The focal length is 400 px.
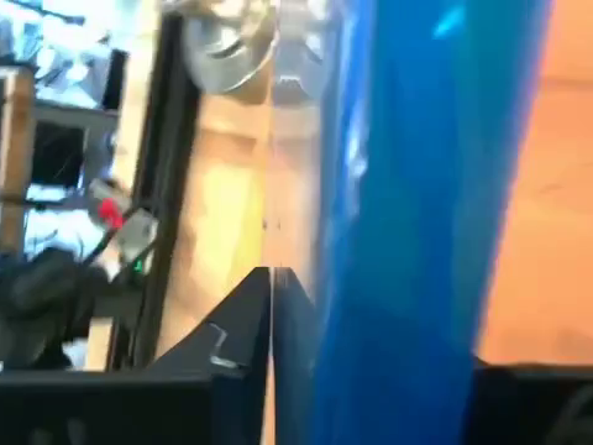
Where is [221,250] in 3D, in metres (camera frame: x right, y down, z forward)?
(-0.064, 0.024, 0.336)

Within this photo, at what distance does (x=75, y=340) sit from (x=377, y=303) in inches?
14.84

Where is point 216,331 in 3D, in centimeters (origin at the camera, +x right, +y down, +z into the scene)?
(-1.4, 1.9, 6.8)

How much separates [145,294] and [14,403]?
0.385m

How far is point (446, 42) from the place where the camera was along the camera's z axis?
0.143ft

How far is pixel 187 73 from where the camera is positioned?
37.3 cm

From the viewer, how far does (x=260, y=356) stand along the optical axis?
6.9cm

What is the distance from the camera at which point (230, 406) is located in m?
0.042

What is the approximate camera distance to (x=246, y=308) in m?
0.078

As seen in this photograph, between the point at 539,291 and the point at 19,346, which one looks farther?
the point at 19,346

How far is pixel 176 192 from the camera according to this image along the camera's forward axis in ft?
1.242

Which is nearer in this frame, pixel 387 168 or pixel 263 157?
pixel 387 168

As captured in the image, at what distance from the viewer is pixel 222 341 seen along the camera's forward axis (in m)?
0.065

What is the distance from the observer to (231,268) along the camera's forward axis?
325mm

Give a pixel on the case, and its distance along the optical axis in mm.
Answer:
(423,186), 45 mm

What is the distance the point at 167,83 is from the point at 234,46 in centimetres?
14.1

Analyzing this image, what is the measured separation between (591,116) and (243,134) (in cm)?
22.0

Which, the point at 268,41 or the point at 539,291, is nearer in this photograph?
the point at 539,291
